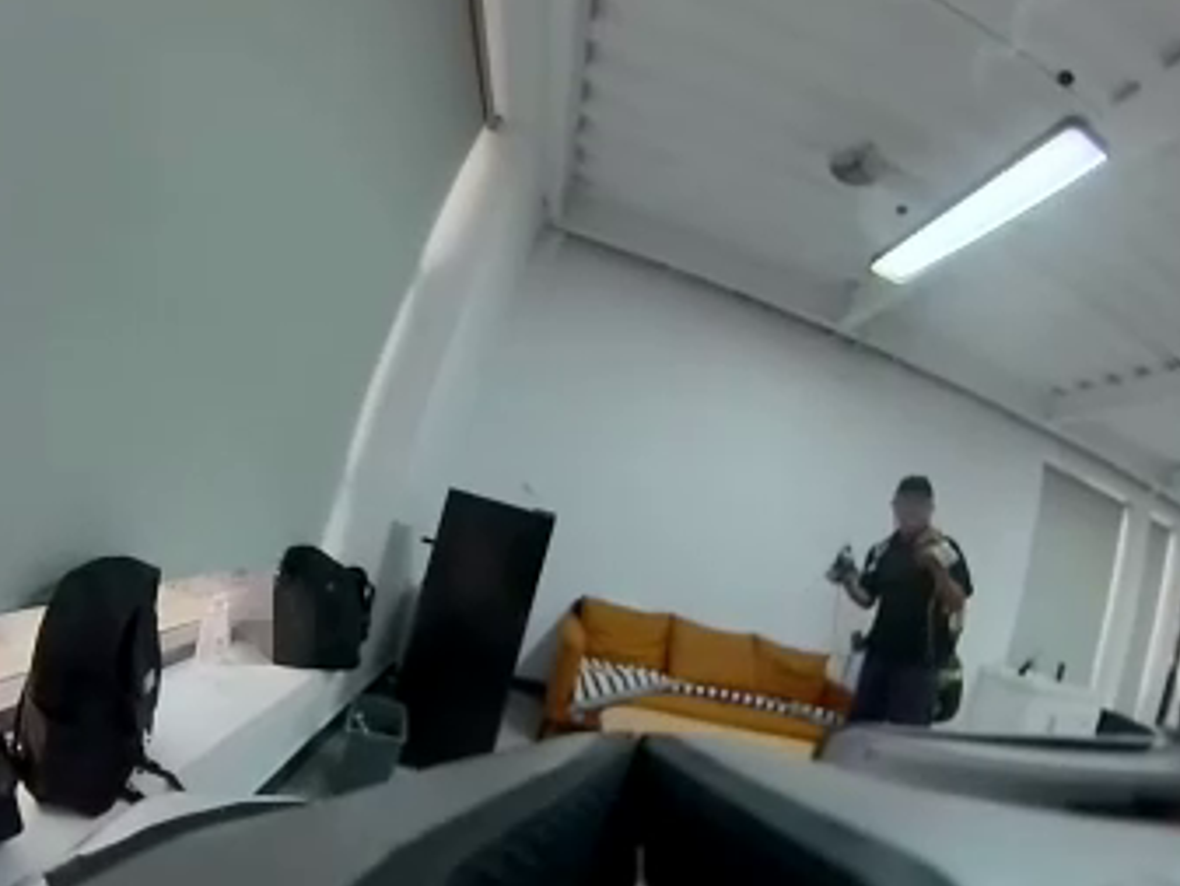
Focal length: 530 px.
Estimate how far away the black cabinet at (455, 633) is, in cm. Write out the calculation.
Physical size ≈ 38.7 cm
Endpoints: (413, 622), (518, 650)
Size in pixels = √((518 - 413)² + (650 - 622)²) = 109 px
Depth = focal length · physical size / size in pixels = 530 · 38.7 / 109 = 188.2 cm
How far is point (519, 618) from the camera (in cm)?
181.1
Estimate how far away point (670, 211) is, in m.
2.88
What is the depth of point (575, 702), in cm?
226.7
